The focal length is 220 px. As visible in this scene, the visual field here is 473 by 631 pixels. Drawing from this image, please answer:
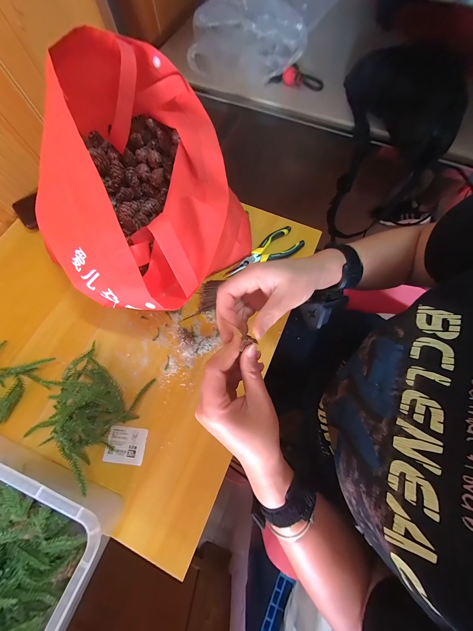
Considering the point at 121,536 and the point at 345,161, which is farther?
the point at 345,161

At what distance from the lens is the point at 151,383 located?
0.36 meters

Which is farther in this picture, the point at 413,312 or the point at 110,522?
the point at 110,522

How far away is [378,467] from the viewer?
180 millimetres

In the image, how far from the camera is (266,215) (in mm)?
468

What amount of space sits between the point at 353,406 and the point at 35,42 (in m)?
0.77

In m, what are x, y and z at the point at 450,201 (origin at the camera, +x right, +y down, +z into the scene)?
(0.919, -0.489, 0.954)

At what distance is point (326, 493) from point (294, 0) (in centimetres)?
93.1

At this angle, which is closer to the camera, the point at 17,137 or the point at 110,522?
the point at 110,522

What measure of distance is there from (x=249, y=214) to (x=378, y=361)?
37.8 cm

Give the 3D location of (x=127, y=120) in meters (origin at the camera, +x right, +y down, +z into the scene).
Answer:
(-0.167, -0.298, 0.340)

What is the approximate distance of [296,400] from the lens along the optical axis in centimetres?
40.6

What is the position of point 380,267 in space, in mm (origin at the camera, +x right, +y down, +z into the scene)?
(200, -67, 308)

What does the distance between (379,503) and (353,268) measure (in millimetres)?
219

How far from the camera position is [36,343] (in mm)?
394

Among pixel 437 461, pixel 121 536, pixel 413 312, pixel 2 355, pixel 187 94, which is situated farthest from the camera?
pixel 2 355

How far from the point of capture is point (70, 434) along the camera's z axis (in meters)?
0.29

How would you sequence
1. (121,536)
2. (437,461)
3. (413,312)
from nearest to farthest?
(437,461) → (413,312) → (121,536)

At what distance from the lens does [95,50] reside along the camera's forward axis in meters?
0.31

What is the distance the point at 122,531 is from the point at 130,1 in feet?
3.39

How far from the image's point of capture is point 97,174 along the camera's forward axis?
244 mm

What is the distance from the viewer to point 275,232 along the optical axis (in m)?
0.44

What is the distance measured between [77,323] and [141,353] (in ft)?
0.44
